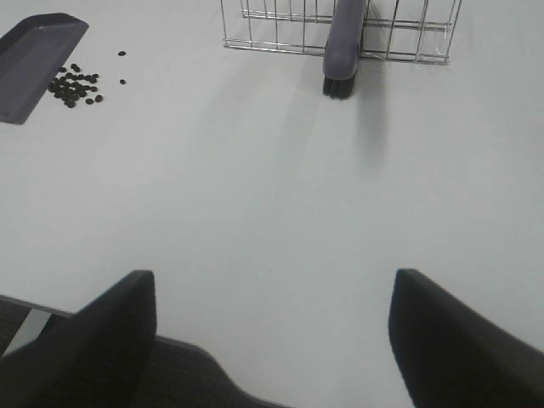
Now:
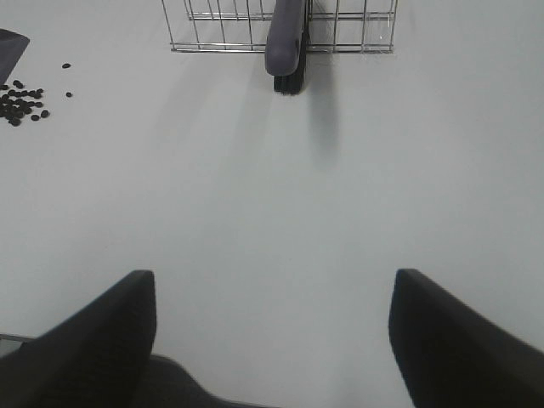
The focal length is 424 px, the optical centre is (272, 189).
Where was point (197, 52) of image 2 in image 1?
[249, 49]
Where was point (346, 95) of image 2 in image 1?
[396, 104]
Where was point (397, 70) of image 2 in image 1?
[451, 82]
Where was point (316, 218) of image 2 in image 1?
[357, 226]
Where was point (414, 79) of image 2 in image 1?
[469, 93]
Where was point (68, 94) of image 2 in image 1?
[122, 81]
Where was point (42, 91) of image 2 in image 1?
[97, 76]
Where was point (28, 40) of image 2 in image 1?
[87, 26]
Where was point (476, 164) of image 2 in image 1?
[529, 186]
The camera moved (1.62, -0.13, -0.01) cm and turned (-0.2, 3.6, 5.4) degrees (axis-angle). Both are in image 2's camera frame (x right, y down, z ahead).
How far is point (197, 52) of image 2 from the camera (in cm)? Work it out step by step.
Match in image 1: (249, 49)
Lens distortion: small
Corrected for the turn = (249, 49) rotated by (0.2, -3.6, -5.4) degrees = (209, 51)
Parallax in x = 209 - 197 = 12 px
Pixels from centre = 209 - 272 = -63 px
Depth = (focal length × move right - pixels from centre × move ahead) / parallax = (424 × 1.62 - (-63) × (-0.01)) / 12 = (686.88 - 0.63) / 12 = 686.25 / 12 = 57.2 cm
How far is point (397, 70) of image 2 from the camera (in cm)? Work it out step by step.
Match in image 1: (451, 82)
Lens distortion: small
Corrected for the turn = (451, 82) rotated by (0.2, -3.6, -5.4) degrees = (410, 68)
Parallax in x = 410 - 397 = 13 px
Pixels from centre = 410 - 272 = 138 px
Depth = (focal length × move right - pixels from centre × move ahead) / parallax = (424 × 1.62 - 138 × (-0.01)) / 13 = (686.88 - (-1.38)) / 13 = 688.26 / 13 = 52.9 cm
